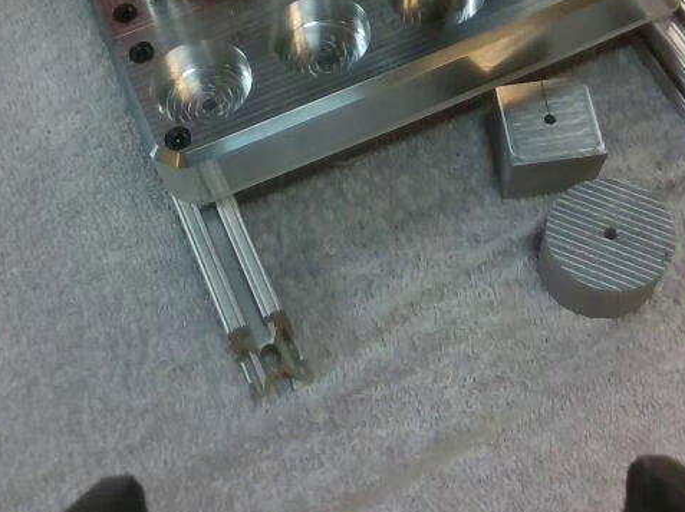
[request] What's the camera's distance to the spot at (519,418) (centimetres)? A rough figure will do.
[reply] Somewhere near 34 cm.
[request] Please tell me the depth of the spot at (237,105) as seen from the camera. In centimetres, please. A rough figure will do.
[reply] Maybe 35 cm.
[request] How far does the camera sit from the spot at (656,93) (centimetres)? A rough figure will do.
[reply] Depth: 40 cm.
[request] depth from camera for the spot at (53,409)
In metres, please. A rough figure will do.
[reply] 0.36 m, roughly.
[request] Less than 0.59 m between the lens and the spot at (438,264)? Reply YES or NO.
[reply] YES
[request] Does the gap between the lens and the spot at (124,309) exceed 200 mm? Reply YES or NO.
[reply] YES
